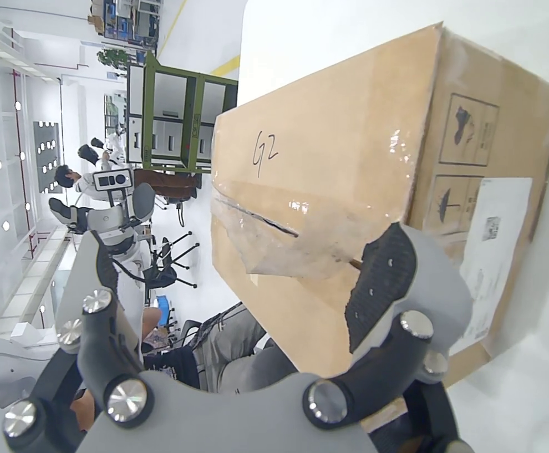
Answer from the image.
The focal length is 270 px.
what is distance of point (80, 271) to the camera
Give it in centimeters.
It's roughly 8.7 centimeters from the lens.
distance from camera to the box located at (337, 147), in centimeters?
Close to 17.5 centimeters.
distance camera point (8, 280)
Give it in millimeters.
4805 millimeters or so.
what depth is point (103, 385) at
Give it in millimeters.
It's about 59 millimeters away.
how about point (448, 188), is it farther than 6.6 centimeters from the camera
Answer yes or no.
Yes
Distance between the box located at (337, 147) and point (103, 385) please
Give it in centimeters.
The distance is about 16.8 centimeters.
